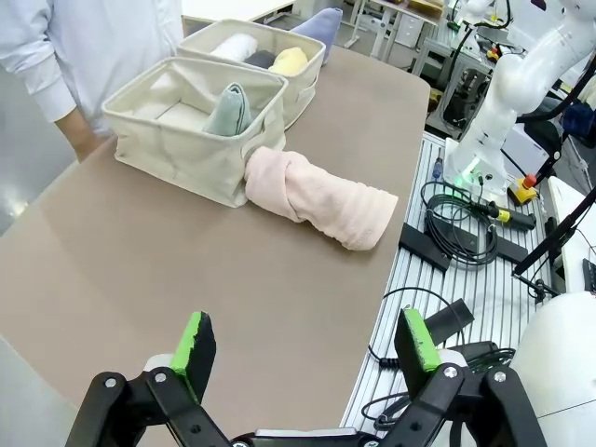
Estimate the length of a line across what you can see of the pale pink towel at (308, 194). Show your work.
Real size ~ 23.7 cm
Edge pixels: (245, 167), (385, 228)
Size in the image = sqrt((385 - 245)**2 + (228 - 167)**2) = 153 px
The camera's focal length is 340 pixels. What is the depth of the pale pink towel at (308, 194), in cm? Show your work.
Depth = focal length * real size / size in the image = 340 * 23.7 / 153 = 52.7 cm
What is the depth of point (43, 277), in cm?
40.8
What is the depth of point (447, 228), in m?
0.786
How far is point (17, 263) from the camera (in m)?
0.410
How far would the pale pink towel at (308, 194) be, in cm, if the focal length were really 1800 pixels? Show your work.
Depth = focal length * real size / size in the image = 1800 * 23.7 / 153 = 278.8 cm
